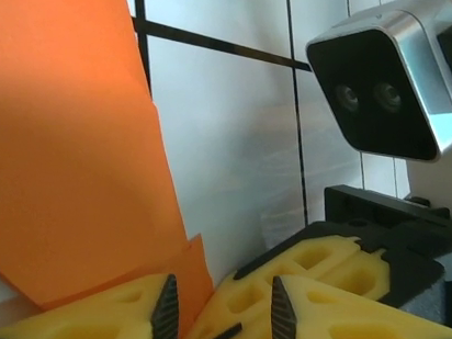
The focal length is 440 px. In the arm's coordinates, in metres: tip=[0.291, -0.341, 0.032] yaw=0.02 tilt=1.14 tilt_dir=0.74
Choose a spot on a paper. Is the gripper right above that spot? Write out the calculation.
Paper: pixel (13, 90)
Spot straight below the gripper: (138, 284)
Offset right in the picture ≈ -0.037 m
Offset up in the picture ≈ 0.040 m
Picture right, in the arm's axes = (cos(yaw), sin(yaw)) = (cos(0.02), sin(0.02)) = (1.000, 0.020)
Picture up, in the arm's axes = (-sin(yaw), cos(yaw)) = (-0.020, 1.000)
Move = offset right × picture right + offset up × picture up = -0.037 × (1.000, 0.020) + 0.040 × (-0.020, 1.000) = (-0.038, 0.039) m
Goal = tip + move = (0.291, -0.341) + (-0.038, 0.039) = (0.253, -0.302) m
Length of the move = √((-0.038)² + 0.039²) = 0.054 m
Lined up (within 0.02 m)? 0.054 ≥ 0.02, so no
